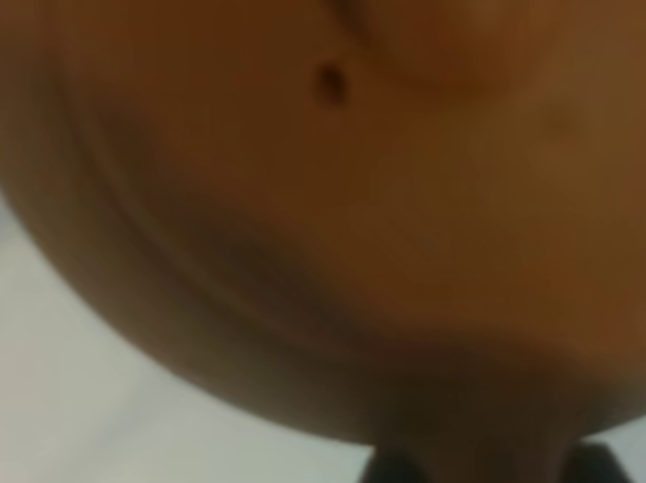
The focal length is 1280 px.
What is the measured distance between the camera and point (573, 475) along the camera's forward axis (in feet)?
0.349

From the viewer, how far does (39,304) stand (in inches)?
10.41

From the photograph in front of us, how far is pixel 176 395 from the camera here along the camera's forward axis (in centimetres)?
31.4

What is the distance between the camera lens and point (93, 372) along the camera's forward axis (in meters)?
0.287

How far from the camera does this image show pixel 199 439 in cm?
33.0

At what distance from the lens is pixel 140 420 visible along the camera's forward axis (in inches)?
12.13

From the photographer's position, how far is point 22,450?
0.919 feet

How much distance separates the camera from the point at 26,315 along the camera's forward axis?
0.863 feet

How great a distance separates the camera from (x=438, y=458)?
0.112 metres
